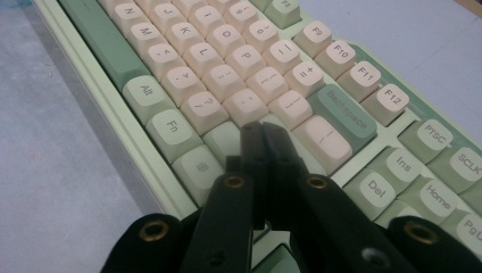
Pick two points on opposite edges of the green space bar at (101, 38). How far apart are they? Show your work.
Physical size ≈ 1.7 cm
Edge pixels: (90, 46), (117, 28)
Size in pixels = √((117 - 90)² + (46 - 28)²) = 32 px
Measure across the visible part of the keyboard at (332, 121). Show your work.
Physical size ≈ 20.5 cm
Edge pixels: (88, 89), (471, 140)
Size in pixels = √((471 - 88)² + (140 - 89)²) = 386 px
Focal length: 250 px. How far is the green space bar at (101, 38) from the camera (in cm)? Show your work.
Depth = focal length × physical size / size in pixels = 250 × 1.7 / 32 = 13.3 cm
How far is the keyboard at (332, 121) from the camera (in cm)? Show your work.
Depth = focal length × physical size / size in pixels = 250 × 20.5 / 386 = 13.3 cm
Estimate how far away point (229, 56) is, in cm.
13.8
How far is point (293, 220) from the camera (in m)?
0.076
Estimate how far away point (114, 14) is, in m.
0.139
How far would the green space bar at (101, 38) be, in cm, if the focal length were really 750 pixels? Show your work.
Depth = focal length × physical size / size in pixels = 750 × 1.7 / 32 = 39.8 cm
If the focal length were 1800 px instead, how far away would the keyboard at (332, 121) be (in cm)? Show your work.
Depth = focal length × physical size / size in pixels = 1800 × 20.5 / 386 = 95.6 cm
